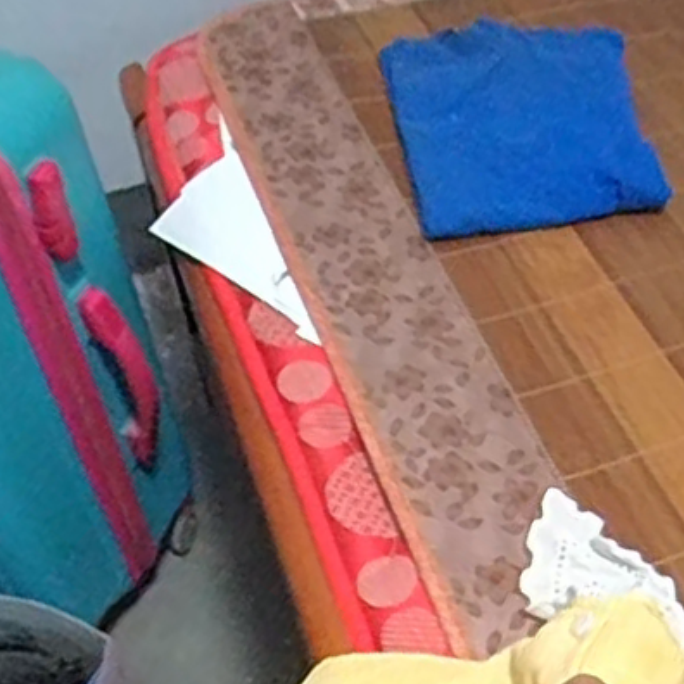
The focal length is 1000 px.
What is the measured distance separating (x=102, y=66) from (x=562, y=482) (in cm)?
91.1

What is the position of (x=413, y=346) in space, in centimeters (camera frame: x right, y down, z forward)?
(5.5, 0.3, 75.7)

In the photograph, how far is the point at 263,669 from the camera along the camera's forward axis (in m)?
1.145

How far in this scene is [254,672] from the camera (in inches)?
44.80

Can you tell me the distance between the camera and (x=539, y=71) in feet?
3.116

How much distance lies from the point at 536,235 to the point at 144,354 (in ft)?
1.234

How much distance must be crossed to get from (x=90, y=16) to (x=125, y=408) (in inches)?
22.21

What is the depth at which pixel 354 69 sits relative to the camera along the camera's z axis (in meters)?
1.015

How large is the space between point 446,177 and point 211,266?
21.8 centimetres

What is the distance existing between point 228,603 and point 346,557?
55.3 centimetres

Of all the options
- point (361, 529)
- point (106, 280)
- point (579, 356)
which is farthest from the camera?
point (106, 280)

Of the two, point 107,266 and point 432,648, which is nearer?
point 432,648

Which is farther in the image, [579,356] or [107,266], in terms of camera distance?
[107,266]

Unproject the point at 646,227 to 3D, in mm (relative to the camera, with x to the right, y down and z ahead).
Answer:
(260, -98, 837)

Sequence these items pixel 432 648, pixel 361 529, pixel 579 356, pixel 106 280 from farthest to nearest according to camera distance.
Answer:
1. pixel 106 280
2. pixel 579 356
3. pixel 361 529
4. pixel 432 648

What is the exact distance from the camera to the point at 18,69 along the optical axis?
0.792 m

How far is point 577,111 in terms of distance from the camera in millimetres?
902

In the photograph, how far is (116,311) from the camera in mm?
900

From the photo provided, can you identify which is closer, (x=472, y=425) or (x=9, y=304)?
(x=472, y=425)

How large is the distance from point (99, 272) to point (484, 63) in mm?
410

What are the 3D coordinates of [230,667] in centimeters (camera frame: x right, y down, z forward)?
(-12.3, 36.5, 113.3)

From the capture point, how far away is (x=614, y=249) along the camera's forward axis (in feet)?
2.681

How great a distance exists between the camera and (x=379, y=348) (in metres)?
0.760
